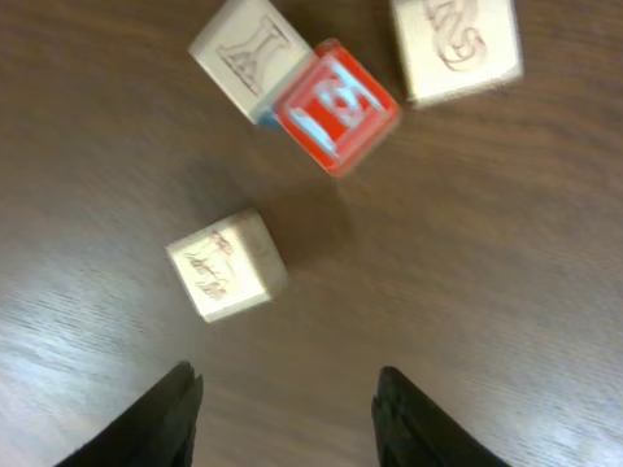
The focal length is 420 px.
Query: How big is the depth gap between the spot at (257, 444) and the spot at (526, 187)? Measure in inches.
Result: 1.7 in.
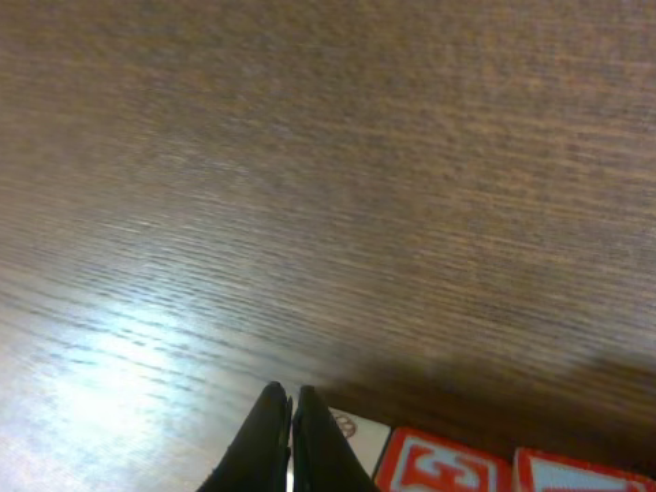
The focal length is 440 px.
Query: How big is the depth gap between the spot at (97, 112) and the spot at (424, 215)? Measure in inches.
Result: 1.2 in.
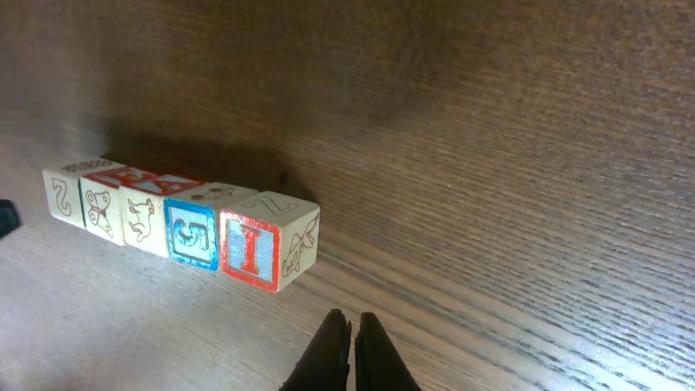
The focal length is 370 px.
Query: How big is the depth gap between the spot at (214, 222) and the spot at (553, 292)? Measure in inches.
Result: 0.8 in.
